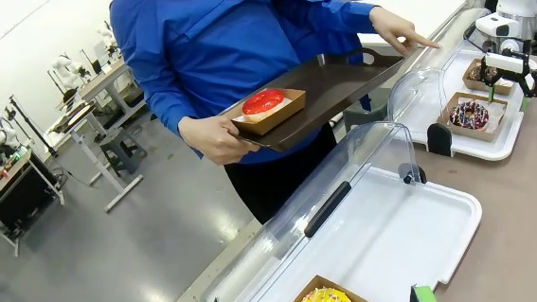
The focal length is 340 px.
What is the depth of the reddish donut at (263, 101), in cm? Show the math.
Physical span ≈ 8.5 cm
Opposite edges: (242, 112), (281, 92)
Span in the image = √((281 − 242)² + (112 − 92)²) = 44 px
Distance = focal length × physical span ÷ span in the image = 340 × 8.5 ÷ 44 = 65.7 cm
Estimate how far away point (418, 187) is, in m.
0.635
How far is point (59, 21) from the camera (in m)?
3.740
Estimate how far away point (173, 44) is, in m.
0.664
